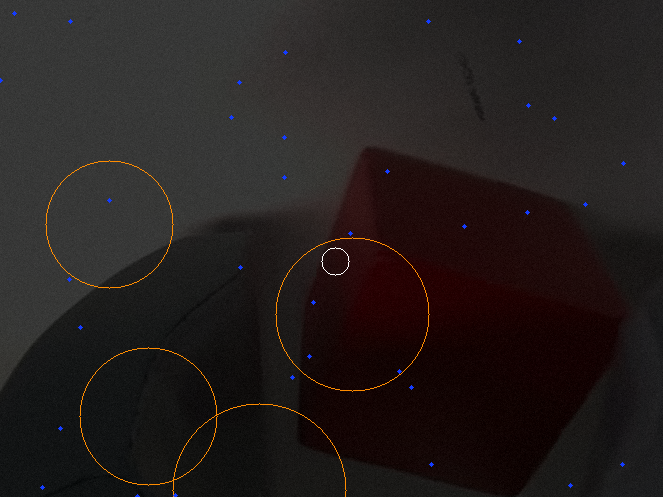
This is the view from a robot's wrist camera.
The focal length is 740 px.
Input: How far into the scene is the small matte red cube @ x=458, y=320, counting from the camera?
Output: approximately 4.1 in
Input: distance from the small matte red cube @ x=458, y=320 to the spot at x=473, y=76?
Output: approximately 1.9 in
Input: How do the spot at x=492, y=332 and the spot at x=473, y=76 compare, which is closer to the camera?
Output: the spot at x=492, y=332
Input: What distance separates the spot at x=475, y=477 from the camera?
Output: approximately 4.6 in
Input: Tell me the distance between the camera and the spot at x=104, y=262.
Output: approximately 5.9 in
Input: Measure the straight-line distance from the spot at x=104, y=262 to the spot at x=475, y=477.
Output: approximately 3.3 in
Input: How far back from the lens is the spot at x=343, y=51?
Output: approximately 5.1 in
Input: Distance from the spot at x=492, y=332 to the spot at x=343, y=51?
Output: approximately 2.2 in
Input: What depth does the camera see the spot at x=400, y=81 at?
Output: approximately 5.2 in
